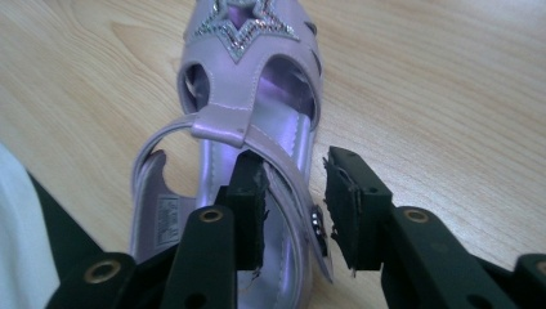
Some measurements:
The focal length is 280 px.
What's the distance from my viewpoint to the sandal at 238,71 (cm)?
Approximately 10.7 cm.
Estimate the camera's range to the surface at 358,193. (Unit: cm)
Around 7.4 cm.
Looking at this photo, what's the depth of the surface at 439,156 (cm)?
About 14.1 cm from the camera.
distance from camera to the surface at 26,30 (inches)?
Depth: 7.7 in.
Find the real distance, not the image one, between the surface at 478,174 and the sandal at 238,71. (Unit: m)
Around 0.125 m, point to point.
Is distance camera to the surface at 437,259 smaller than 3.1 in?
yep
